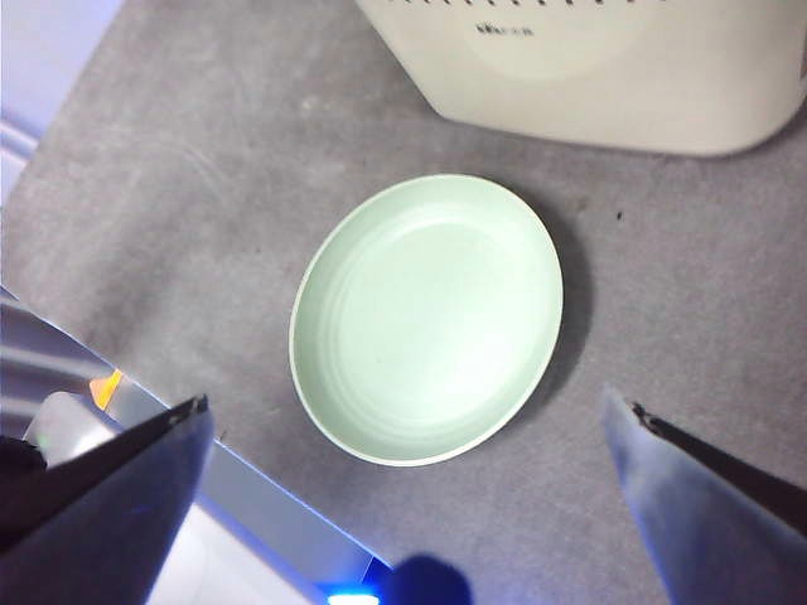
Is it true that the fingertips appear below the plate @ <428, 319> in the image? Yes.
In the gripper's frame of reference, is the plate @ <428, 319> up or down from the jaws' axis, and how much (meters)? 0.080 meters down.
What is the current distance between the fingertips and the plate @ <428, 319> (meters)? 0.254 meters.
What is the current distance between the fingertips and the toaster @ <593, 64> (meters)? 0.226 meters.
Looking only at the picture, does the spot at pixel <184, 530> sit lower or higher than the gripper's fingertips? Lower.
